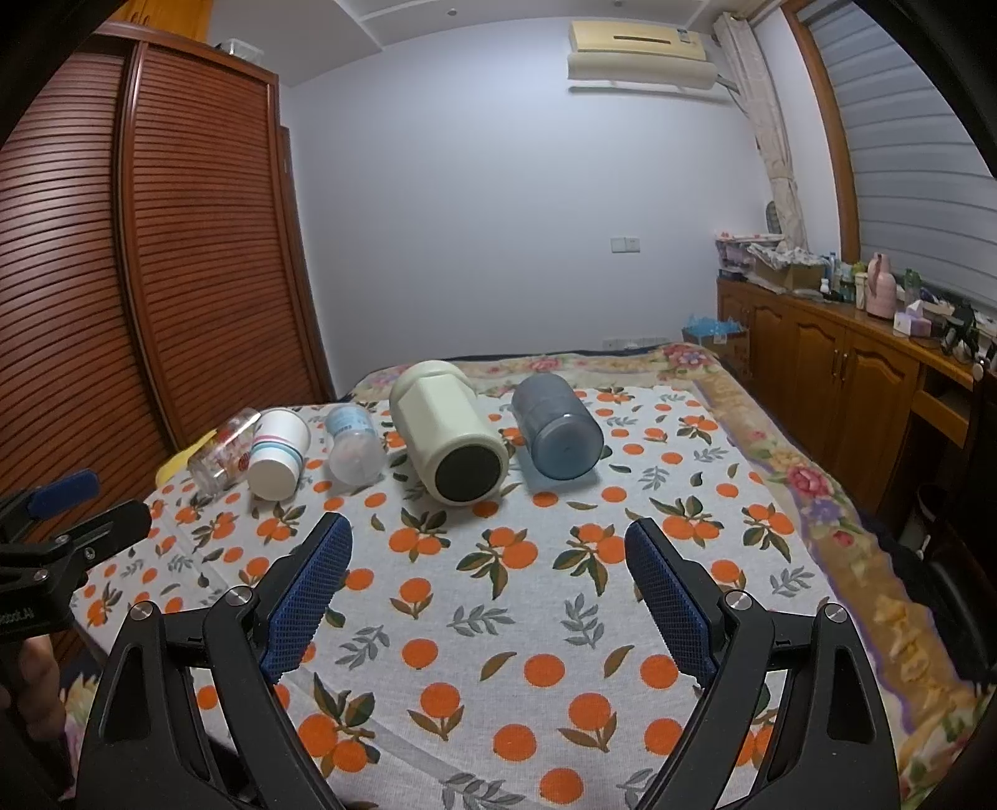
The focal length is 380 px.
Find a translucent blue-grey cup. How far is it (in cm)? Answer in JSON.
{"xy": [559, 428], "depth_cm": 30.0}
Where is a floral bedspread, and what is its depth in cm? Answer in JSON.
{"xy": [490, 662], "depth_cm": 17.5}
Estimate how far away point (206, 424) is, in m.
0.836
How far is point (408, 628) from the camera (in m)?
0.199
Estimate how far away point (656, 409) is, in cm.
42.1
